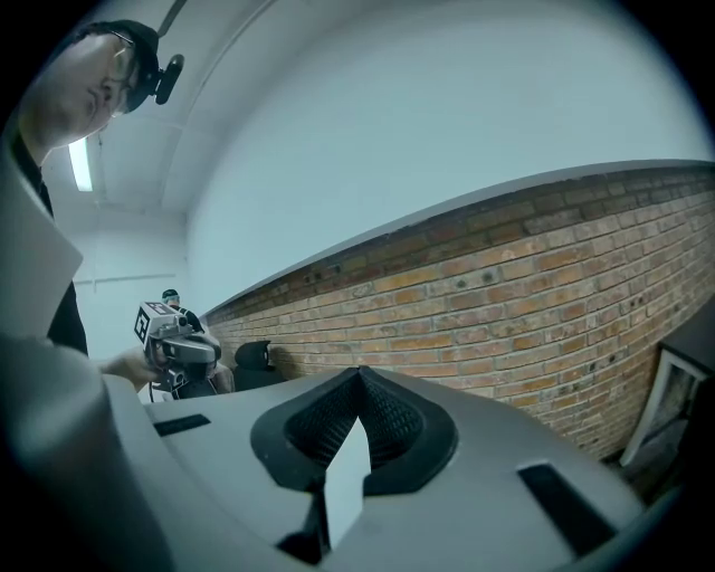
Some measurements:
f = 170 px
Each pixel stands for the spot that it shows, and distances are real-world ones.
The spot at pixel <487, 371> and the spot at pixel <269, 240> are 1036 millimetres apart.
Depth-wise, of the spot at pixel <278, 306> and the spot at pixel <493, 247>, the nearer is the spot at pixel <493, 247>.
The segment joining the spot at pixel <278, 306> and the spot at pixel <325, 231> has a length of 630 millimetres.
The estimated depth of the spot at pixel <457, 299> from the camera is 510 millimetres.
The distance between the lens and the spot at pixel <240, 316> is 1274 millimetres.
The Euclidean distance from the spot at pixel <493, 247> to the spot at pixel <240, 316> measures 1699 millimetres.
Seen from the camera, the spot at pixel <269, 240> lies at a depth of 729 millimetres.
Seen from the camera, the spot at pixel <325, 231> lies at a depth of 564 millimetres.
